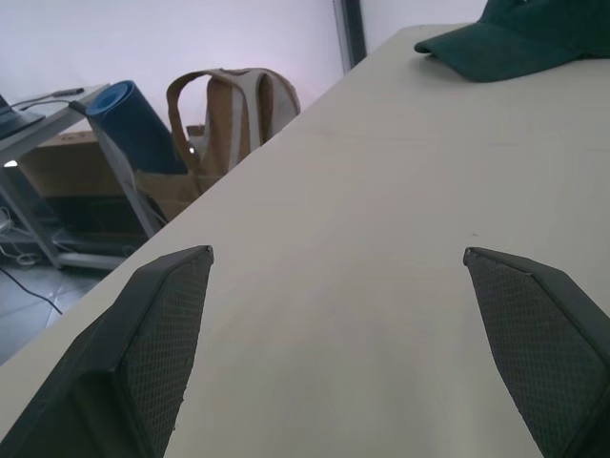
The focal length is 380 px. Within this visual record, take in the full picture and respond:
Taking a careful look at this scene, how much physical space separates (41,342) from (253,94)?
82.1 centimetres

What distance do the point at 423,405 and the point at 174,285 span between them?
10.5 cm

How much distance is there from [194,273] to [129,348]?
32 millimetres

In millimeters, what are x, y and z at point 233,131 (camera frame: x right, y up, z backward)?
(-180, 253, -967)

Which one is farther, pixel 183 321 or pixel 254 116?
pixel 254 116

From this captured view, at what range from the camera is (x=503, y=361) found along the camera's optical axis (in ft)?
0.28

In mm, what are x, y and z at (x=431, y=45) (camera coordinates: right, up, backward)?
(150, 218, -441)

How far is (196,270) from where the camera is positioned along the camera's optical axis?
0.09 meters

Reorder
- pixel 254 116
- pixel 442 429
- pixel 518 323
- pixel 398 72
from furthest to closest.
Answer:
pixel 254 116 > pixel 398 72 > pixel 442 429 > pixel 518 323

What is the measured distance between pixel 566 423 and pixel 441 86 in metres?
0.42

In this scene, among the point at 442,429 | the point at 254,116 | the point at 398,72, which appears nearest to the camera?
the point at 442,429

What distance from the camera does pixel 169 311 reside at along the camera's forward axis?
0.07m

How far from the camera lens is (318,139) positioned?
0.37 metres

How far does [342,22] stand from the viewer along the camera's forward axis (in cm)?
86.9

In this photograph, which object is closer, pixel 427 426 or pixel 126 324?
pixel 126 324

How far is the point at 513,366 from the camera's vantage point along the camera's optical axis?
8.1cm

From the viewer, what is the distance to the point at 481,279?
0.10 m

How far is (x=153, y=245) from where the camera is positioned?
0.899 feet

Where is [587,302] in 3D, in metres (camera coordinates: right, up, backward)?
(0.052, -0.013, -0.068)

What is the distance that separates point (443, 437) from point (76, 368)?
114mm

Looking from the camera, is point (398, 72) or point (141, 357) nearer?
point (141, 357)

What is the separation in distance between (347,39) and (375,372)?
89.5cm

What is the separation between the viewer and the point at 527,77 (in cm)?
39.3
